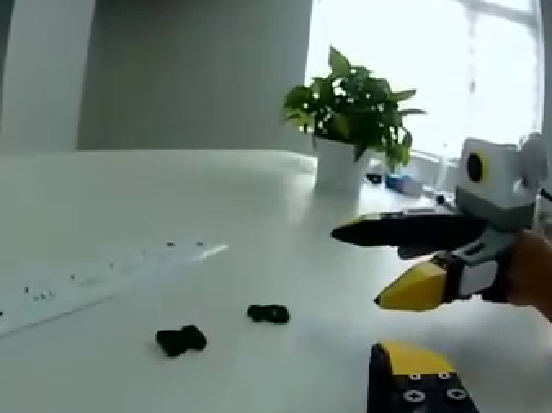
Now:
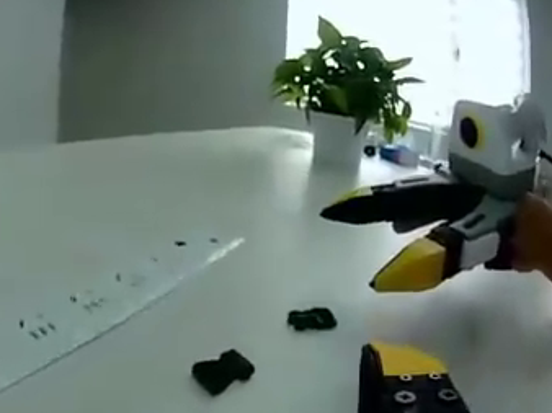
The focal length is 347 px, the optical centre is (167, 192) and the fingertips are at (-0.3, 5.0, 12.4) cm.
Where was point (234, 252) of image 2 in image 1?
[216, 255]
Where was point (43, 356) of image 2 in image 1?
[39, 316]
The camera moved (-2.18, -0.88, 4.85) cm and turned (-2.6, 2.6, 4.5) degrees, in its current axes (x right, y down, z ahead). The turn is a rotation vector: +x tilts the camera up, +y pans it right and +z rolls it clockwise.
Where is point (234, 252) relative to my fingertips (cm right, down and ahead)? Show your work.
Same point in image 1: (216, 255)
Lens distortion: small
With the camera's turn undone = (216, 255) rotated by (2.6, -2.6, -4.5) degrees = (204, 235)
Disparity in x = 204 - 234 = -30 px
Pixels from centre = 204 - 167 = 37 px
Depth = (focal length * move right - pixels from centre * move ahead) / disparity = (347 * (-2.18) - 37 * 4.85) / (-30) = (-756.46 - 179.45) / (-30) = -935.91 / (-30) = 31.2 cm
Right of the camera ≈ 6.2 cm
Down from the camera ≈ 5.5 cm
Offset = (right, down, depth) - fingertips = (6.2, 5.5, 31.2) - (-0.3, 5.0, 12.4) = (6.5, 0.5, 18.8) cm
If I closed now, would that point be between the fingertips? no
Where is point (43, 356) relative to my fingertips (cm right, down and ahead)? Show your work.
Same point in image 1: (39, 316)
Lens distortion: too large to triangulate
Depth ≈ 16.4 cm
Right of the camera ≈ -6.7 cm
Down from the camera ≈ 8.9 cm
Offset = (right, down, depth) - fingertips = (-6.7, 8.9, 16.4) - (-0.3, 5.0, 12.4) = (-6.4, 3.9, 4.0) cm
If I closed now, would that point be between the fingertips? no
